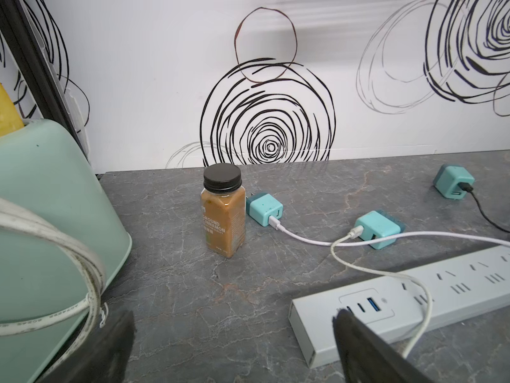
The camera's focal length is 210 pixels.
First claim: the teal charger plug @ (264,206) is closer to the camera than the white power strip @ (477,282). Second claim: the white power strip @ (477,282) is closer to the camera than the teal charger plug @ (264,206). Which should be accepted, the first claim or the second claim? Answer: the second claim
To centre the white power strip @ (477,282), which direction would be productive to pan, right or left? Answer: right
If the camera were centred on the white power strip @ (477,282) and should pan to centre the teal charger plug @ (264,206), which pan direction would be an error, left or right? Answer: right
